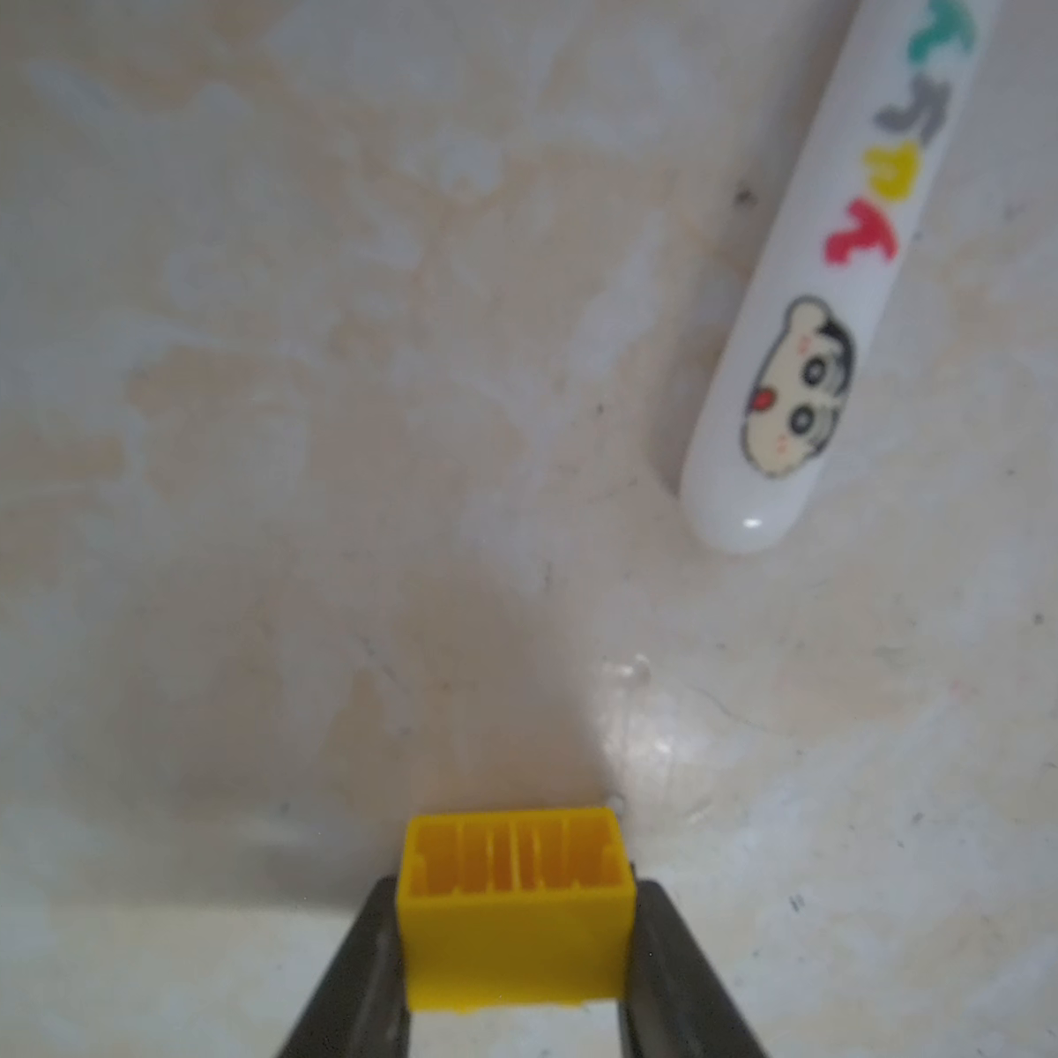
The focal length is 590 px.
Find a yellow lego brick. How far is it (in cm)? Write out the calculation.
Location: (512, 883)
Edges: (398, 915), (635, 903)
Span in pixels = √((635 - 398)² + (915 - 903)²) = 237 px
Actual span ≈ 3.2 cm
Distance from the camera = focal length · actual span / span in pixels = 590 · 3.2 / 237 = 8.0 cm
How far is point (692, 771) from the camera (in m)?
0.093
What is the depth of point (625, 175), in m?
0.063
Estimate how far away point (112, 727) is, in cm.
7.7
